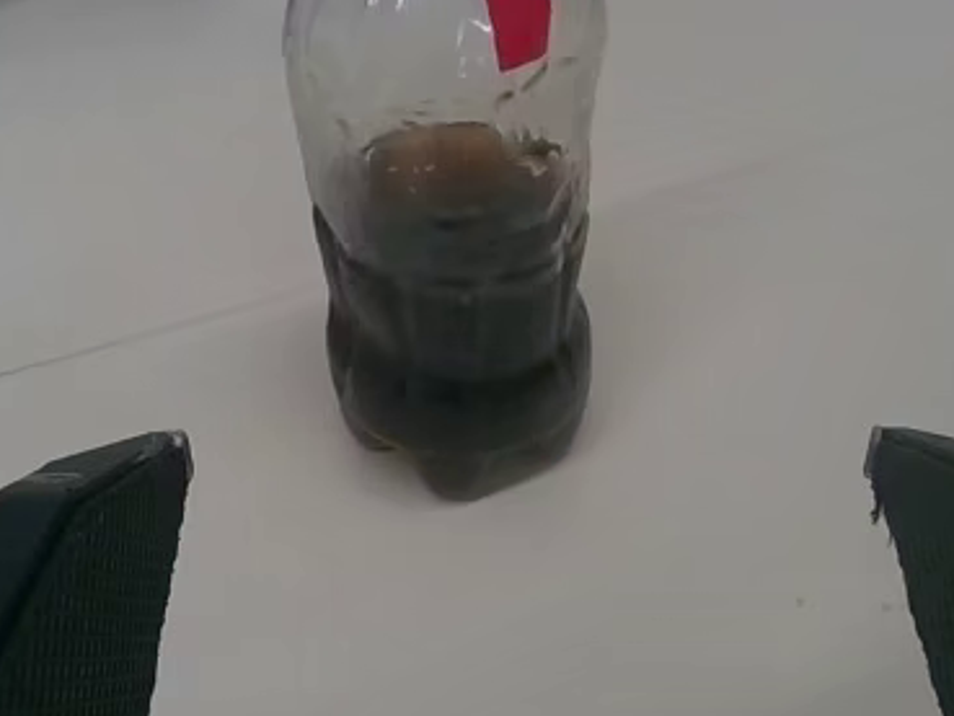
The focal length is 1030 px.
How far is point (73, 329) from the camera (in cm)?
29.0
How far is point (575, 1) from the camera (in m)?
0.186
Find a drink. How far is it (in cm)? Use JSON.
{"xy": [456, 314], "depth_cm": 21.1}
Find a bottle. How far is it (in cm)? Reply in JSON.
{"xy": [443, 16], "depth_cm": 18.0}
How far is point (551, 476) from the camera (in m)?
0.241
